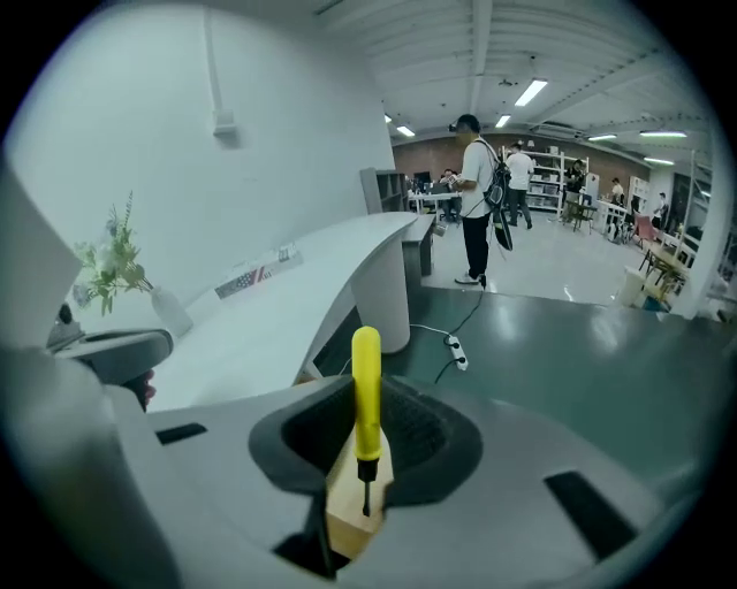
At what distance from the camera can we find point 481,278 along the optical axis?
170.2 cm

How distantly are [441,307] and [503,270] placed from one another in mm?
1293

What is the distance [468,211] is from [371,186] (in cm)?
89.0

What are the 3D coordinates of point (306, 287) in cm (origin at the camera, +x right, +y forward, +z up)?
(-12.2, 34.3, 1.1)

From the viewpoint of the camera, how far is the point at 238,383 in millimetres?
172

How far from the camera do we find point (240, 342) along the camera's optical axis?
238 millimetres

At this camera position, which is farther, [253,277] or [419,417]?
[253,277]

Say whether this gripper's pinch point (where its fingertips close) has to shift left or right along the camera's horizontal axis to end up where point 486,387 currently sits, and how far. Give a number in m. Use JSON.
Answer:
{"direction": "right", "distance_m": 0.609}

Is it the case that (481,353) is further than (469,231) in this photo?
No

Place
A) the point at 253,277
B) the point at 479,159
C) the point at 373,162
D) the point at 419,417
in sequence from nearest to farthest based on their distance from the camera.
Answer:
the point at 419,417
the point at 253,277
the point at 479,159
the point at 373,162

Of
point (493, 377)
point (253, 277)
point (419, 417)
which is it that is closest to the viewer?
point (419, 417)

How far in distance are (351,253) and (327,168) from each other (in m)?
0.85

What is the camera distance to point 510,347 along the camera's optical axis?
83.7cm

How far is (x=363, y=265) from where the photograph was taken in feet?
1.29

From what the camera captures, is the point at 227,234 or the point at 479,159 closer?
the point at 227,234

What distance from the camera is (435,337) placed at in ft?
3.47

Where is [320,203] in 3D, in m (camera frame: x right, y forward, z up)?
(-0.270, 0.931, 0.521)

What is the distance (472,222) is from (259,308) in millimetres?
1741

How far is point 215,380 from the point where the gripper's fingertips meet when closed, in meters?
0.22

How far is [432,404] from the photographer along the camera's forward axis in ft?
0.22

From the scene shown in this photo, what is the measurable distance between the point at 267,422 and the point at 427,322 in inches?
48.59

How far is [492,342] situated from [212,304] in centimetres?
132.7

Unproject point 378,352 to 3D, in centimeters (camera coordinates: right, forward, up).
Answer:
(0.7, 10.9, -3.9)

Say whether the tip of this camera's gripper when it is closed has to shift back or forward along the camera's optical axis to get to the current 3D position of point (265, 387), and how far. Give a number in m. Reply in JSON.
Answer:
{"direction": "forward", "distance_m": 0.059}

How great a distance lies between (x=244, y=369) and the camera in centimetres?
19.0

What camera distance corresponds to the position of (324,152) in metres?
0.88

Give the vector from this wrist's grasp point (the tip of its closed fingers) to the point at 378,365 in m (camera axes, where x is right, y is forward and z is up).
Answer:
(0.014, 0.000, 0.006)
